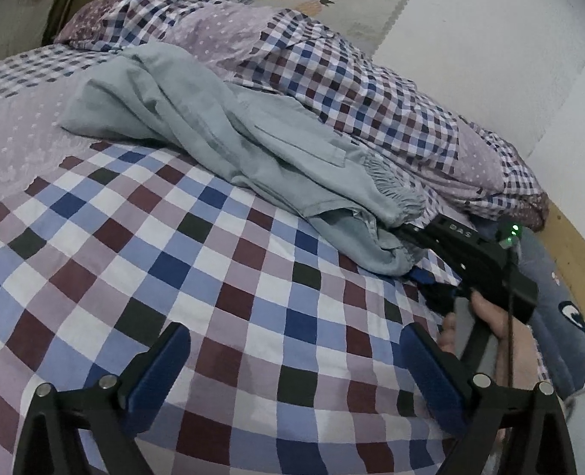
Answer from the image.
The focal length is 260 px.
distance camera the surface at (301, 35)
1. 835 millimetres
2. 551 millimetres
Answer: 2
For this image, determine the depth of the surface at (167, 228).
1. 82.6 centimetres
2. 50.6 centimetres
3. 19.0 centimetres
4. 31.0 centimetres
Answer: 3
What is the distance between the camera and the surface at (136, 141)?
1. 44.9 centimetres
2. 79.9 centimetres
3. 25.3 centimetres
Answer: 3
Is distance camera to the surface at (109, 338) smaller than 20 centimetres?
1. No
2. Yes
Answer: 2
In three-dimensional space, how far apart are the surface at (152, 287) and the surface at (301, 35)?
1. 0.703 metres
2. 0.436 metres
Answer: 1
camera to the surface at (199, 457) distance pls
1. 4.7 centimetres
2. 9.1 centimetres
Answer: 2
